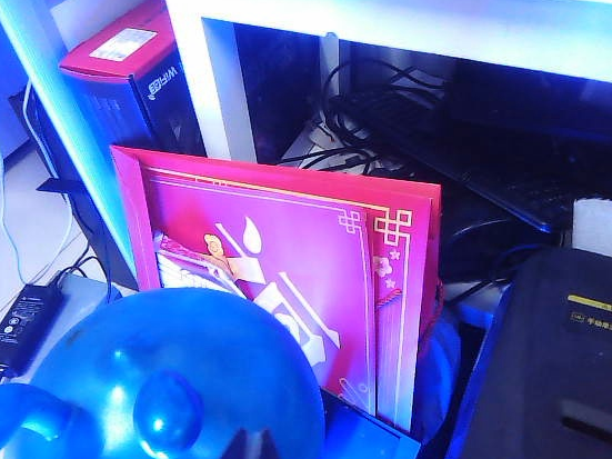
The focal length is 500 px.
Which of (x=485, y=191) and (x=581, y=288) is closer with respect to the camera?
(x=581, y=288)

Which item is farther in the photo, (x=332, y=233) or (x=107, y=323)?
(x=332, y=233)

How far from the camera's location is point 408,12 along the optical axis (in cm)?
40.9

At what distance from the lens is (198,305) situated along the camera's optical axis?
1.110 ft

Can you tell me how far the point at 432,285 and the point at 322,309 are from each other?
0.379 ft

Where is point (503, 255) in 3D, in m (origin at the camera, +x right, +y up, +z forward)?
(0.247, -0.032, 0.635)

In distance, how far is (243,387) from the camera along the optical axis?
0.989 ft

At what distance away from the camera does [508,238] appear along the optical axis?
0.631 metres

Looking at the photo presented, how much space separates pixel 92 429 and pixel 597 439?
318 millimetres

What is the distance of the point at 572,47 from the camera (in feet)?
1.208

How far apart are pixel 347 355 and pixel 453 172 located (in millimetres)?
290

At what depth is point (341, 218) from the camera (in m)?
0.471

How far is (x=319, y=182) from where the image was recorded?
0.476m

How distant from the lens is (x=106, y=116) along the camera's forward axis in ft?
2.018

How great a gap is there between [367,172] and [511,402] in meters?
0.480

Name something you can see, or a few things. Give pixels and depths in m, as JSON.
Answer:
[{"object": "red gift bag", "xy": [281, 278], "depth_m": 0.543}]

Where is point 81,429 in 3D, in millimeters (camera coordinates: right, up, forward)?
(-115, -102, 256)

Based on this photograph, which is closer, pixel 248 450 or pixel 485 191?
pixel 248 450
